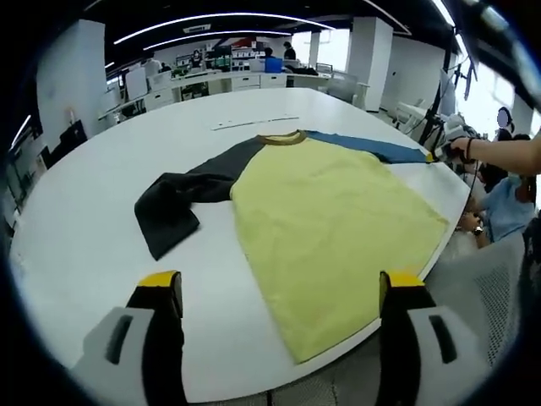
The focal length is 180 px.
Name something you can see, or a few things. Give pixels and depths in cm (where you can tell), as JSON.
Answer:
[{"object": "black sleeve", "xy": [174, 203], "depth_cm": 23.9}, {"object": "white table", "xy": [76, 245]}, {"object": "person", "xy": [507, 206]}, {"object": "thin pale strip", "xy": [254, 123], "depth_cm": 51.7}, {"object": "blue sleeve", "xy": [372, 148]}]

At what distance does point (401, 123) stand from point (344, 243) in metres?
3.14

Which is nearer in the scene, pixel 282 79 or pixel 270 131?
pixel 270 131

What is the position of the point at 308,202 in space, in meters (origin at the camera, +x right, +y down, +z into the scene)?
(0.046, 0.005, 0.277)

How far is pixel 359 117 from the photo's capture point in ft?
2.20

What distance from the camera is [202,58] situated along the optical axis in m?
3.75

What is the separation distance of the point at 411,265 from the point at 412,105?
491.9 cm

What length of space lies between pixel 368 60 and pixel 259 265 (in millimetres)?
4796

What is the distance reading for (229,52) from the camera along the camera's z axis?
3870 mm

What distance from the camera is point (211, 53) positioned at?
3.75m

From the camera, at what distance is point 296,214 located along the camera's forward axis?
259 millimetres

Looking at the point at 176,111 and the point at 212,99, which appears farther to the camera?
the point at 212,99

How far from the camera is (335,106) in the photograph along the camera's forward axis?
2.431 ft

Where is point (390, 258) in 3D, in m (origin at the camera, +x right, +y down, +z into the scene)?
(0.159, 0.084, 0.208)

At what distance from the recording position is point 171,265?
191 mm

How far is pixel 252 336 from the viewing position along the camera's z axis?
143 millimetres

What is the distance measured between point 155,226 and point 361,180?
37.5 centimetres

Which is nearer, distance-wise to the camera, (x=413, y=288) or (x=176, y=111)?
(x=413, y=288)
